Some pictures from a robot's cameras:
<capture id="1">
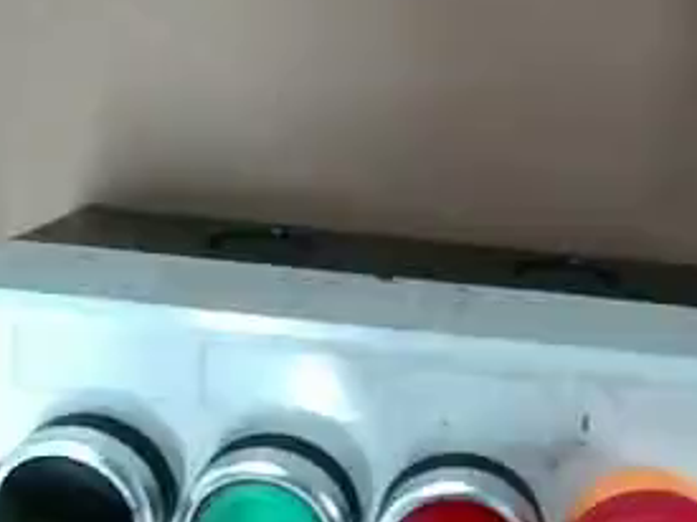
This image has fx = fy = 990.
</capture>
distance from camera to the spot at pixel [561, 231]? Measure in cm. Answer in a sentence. From where the picture was taken, the spot at pixel [561, 231] is about 22.4 cm away.
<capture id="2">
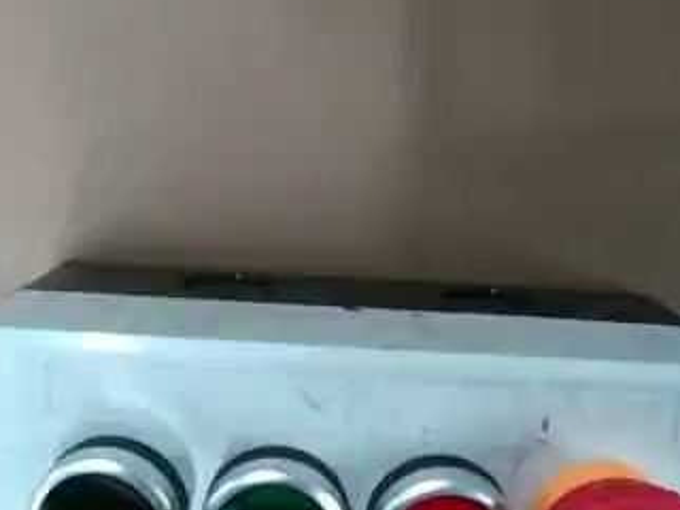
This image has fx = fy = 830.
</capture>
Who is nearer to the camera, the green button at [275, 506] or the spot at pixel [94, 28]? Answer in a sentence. Depth-wise, of the green button at [275, 506] and the spot at pixel [94, 28], the nearer is the green button at [275, 506].
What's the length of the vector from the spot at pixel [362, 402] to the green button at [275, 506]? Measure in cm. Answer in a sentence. The 3D distance between the spot at pixel [362, 402] and the green button at [275, 506] comes to 2.6 cm.
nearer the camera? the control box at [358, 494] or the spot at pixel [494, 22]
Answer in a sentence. Of the control box at [358, 494] and the spot at pixel [494, 22], the lower depth value goes to the control box at [358, 494].
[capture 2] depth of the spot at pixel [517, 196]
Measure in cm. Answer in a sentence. The z-distance from the camera to the spot at pixel [517, 196] is 22.3 cm.
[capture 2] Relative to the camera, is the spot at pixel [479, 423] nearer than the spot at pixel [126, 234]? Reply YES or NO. YES.
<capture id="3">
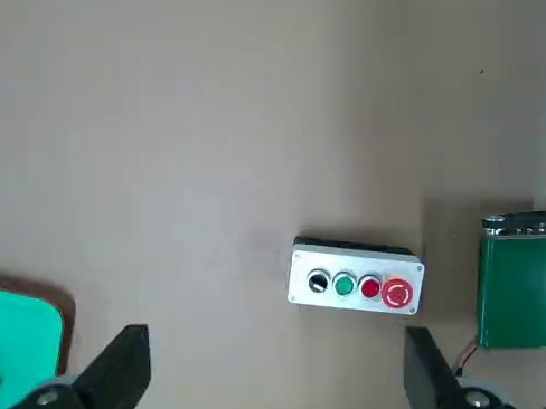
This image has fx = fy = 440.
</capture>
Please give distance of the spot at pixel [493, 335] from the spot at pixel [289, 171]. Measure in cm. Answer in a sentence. In the real scene, the spot at pixel [493, 335] and the spot at pixel [289, 171] are separated by 35.2 cm, point to point.
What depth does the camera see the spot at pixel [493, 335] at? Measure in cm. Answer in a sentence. From the lens, the spot at pixel [493, 335] is about 56.1 cm away.
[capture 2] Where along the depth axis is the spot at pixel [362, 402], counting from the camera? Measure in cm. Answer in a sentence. The z-distance from the camera to the spot at pixel [362, 402] is 16.4 cm.
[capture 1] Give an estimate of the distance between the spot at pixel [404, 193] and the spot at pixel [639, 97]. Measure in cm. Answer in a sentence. The segment joining the spot at pixel [404, 193] and the spot at pixel [639, 97] has a length of 5.8 cm.
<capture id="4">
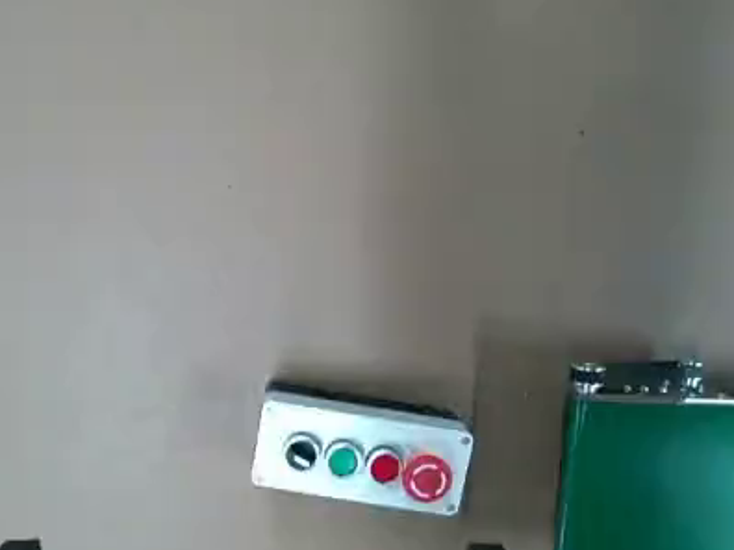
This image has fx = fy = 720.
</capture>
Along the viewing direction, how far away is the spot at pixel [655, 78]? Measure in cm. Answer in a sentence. The camera sees the spot at pixel [655, 78] at a depth of 63.4 cm.
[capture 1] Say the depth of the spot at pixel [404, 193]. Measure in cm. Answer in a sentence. Relative to the camera, the spot at pixel [404, 193] sits at a depth of 22.9 cm.
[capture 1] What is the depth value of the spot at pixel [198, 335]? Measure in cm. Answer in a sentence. The spot at pixel [198, 335] sits 17.6 cm from the camera.
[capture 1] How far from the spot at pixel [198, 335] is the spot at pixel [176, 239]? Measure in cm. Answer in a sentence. The actual distance between the spot at pixel [176, 239] and the spot at pixel [198, 335] is close to 5.4 cm.
